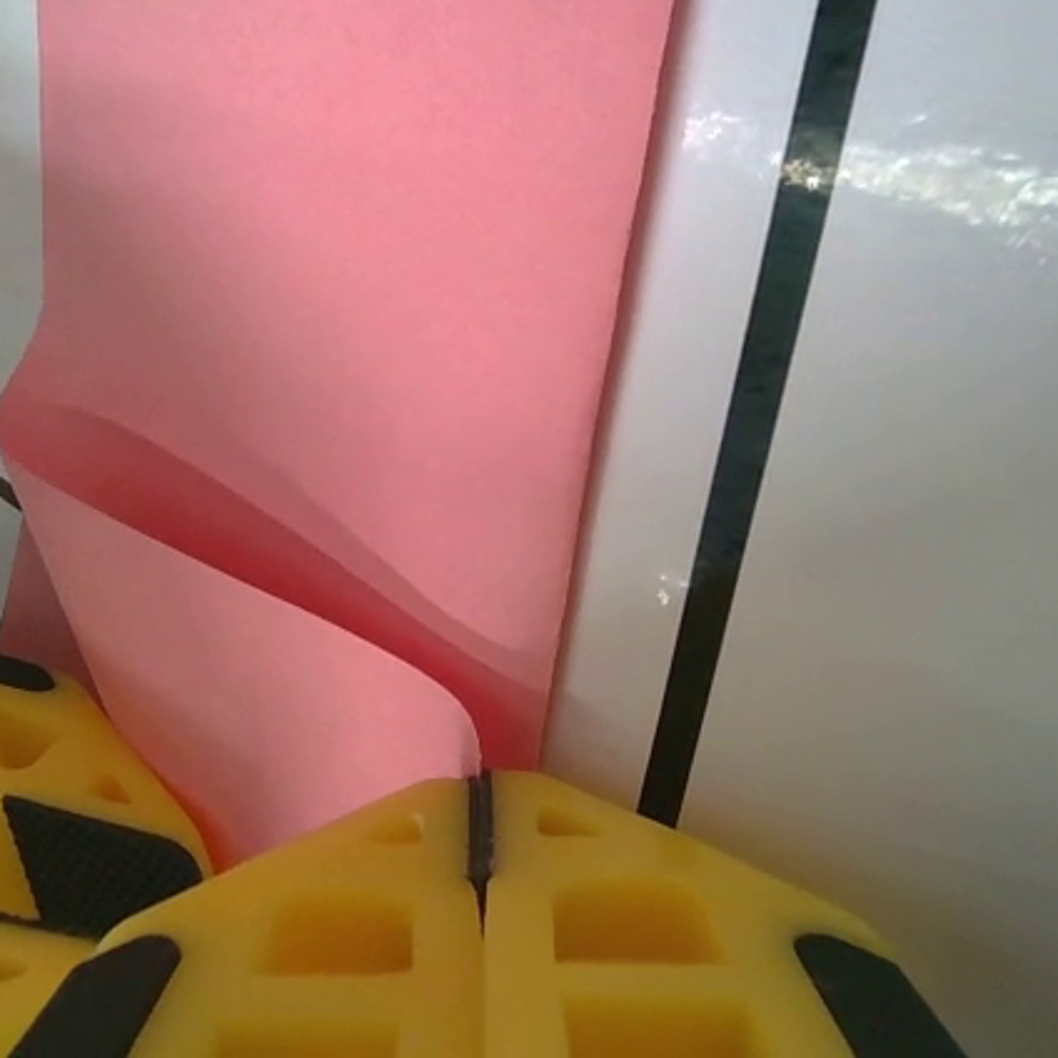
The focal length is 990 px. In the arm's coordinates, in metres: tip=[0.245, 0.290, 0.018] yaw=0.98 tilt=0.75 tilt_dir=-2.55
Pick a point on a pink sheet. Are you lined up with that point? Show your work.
Pink sheet: pixel (348, 96)
Going straight down, the gripper lands at: (531, 800)
Offset right in the image ≈ -0.020 m
Offset up in the image ≈ 0.069 m
Image right, in the arm's axes = (cos(yaw), sin(yaw)) = (cos(0.98), sin(0.98)) = (0.557, 0.830)
Image up, in the arm's axes = (-sin(yaw), cos(yaw)) = (-0.830, 0.557)
Move = offset right × image right + offset up × image up = -0.020 × (0.557, 0.830) + 0.069 × (-0.830, 0.557) = (-0.068, 0.022) m
Goal = tip + move = (0.245, 0.290) + (-0.068, 0.022) = (0.177, 0.312) m
Length of the move = √((-0.068)² + 0.022²) = 0.071 m
Lined up (within 0.02 m)? 0.071 ≥ 0.02, so no
